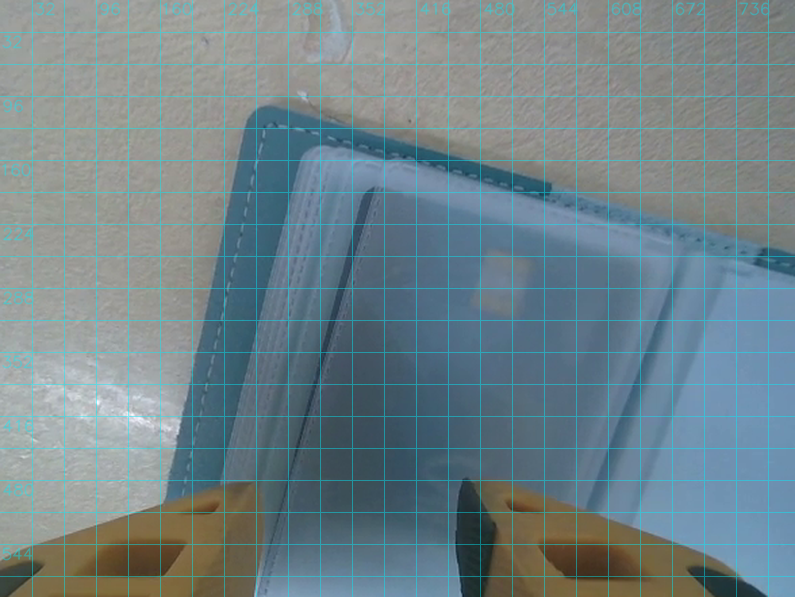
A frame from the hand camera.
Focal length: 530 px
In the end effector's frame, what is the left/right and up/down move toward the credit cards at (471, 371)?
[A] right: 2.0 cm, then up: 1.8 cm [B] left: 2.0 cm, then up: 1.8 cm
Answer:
A
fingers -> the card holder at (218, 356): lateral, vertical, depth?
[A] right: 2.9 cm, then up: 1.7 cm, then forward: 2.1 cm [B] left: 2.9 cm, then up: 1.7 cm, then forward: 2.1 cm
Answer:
B
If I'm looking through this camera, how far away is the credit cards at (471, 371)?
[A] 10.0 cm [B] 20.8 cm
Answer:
A
